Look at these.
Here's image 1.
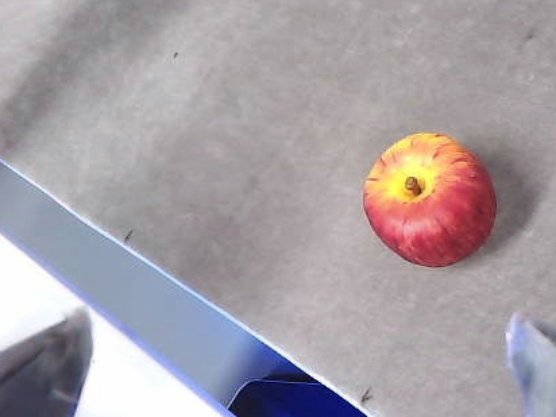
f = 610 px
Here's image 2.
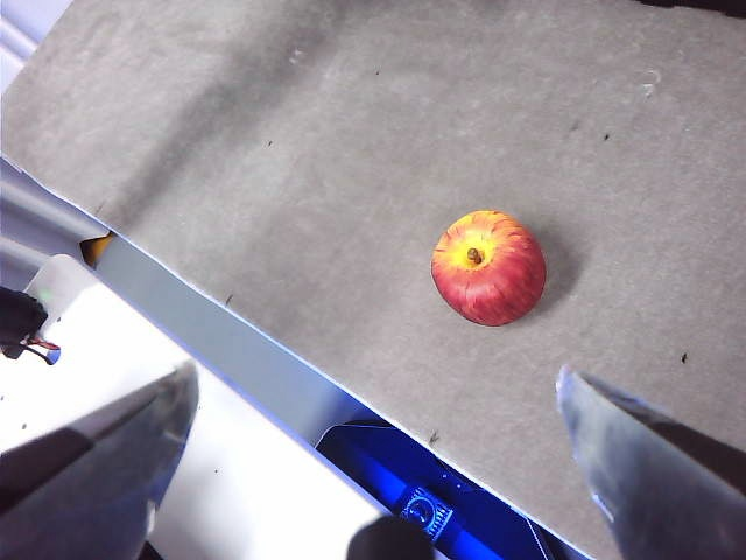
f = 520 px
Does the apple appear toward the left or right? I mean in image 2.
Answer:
right
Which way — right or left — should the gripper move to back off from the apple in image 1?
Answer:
left
